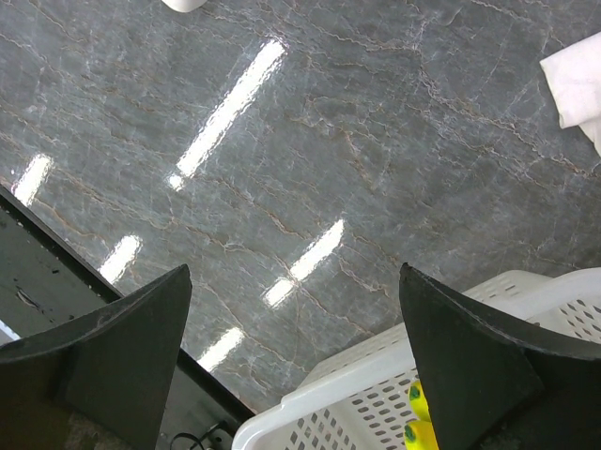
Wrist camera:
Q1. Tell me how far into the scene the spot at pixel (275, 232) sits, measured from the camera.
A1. That's 30.3cm.

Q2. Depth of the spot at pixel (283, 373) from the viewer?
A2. Roughly 34.1cm from the viewpoint.

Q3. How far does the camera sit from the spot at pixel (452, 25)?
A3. About 23.8cm from the camera.

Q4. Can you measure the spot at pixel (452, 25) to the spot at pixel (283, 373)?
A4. 31.0cm or so.

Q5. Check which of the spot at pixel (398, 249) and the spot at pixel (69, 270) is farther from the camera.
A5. I think the spot at pixel (69, 270).

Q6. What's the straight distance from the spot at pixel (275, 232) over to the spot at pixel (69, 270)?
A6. I get 21.6cm.

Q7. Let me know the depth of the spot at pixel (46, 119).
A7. 31.6cm, roughly.

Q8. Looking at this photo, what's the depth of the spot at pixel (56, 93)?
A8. The depth is 30.7cm.

